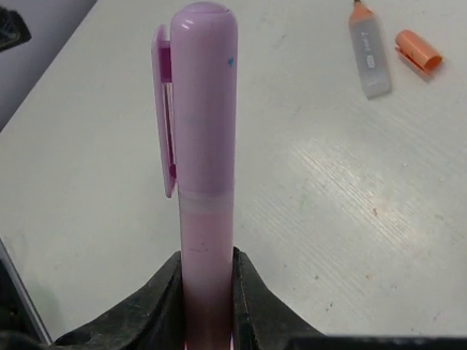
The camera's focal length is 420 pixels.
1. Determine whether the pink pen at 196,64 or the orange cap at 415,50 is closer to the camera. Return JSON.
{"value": "pink pen"}
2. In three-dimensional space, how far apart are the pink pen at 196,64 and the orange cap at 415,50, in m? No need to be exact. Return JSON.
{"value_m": 0.33}
